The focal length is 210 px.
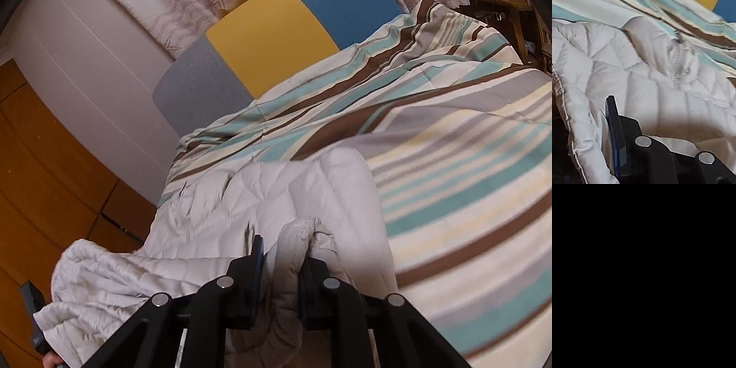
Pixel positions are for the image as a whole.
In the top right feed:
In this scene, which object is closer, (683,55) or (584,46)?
(584,46)

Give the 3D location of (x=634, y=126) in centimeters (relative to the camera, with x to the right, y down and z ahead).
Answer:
(-0.4, 1.6, 9.7)

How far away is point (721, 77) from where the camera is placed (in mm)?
439

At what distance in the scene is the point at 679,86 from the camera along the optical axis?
0.346m

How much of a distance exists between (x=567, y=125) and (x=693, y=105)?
234 millimetres

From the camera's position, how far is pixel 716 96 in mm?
402

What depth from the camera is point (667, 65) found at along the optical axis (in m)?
0.334

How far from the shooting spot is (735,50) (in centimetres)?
95.0

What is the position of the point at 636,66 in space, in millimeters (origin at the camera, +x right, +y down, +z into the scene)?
(-11, -38, 313)

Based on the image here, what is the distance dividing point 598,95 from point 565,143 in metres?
0.139

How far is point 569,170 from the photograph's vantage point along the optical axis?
0.238 ft

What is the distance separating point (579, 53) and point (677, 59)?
173mm

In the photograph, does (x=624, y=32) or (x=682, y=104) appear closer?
(x=682, y=104)

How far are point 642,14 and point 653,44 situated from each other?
0.177 metres

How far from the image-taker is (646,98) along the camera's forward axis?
0.249 m

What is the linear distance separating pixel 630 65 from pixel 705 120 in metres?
0.138

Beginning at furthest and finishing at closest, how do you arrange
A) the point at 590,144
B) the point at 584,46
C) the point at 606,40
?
the point at 606,40 → the point at 584,46 → the point at 590,144

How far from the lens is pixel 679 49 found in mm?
348

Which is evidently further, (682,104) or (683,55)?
(683,55)

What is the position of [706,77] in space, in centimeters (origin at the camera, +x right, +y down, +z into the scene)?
(12.8, -2.4, 41.2)

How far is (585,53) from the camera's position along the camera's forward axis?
261mm

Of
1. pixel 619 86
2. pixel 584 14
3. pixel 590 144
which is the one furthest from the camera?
pixel 584 14
